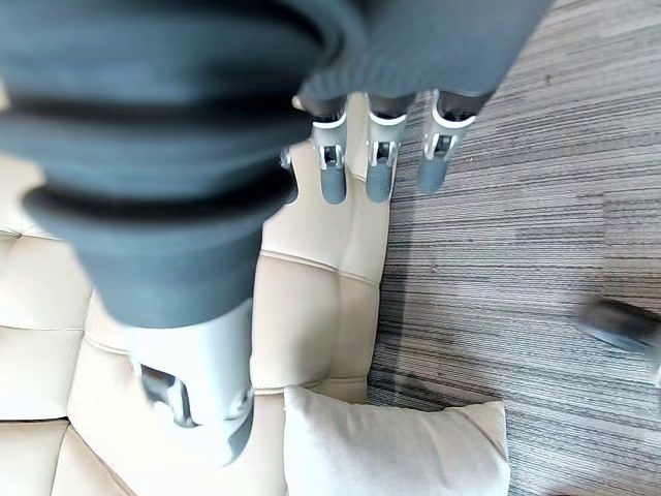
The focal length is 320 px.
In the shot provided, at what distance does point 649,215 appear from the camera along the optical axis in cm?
51.1

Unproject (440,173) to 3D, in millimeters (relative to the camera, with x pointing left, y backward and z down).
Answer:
(-63, -161, -46)

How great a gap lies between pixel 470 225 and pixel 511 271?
0.121 meters

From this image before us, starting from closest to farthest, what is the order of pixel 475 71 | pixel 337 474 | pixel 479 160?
pixel 475 71, pixel 337 474, pixel 479 160

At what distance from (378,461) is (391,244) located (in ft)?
1.570

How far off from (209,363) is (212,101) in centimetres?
5.3

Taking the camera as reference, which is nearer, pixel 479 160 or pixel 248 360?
pixel 248 360

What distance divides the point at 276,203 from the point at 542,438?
2.229ft

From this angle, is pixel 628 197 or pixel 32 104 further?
pixel 628 197

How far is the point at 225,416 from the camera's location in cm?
8.9

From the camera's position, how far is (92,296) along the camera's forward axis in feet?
2.562

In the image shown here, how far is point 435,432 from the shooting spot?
490 millimetres

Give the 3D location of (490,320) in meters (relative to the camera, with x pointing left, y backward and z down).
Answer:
(-0.337, -0.623, 0.104)

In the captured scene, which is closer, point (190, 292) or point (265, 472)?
point (190, 292)

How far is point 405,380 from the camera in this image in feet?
2.279

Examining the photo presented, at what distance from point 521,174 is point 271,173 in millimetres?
722

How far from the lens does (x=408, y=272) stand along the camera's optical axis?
2.422 ft

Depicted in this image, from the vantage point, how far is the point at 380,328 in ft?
2.463

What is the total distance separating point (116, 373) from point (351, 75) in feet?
2.401

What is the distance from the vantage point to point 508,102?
2.200ft

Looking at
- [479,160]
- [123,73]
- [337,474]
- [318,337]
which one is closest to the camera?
[123,73]

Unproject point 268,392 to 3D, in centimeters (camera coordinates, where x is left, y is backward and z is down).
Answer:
(6.2, -45.1, 17.3)

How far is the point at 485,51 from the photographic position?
2.67 inches
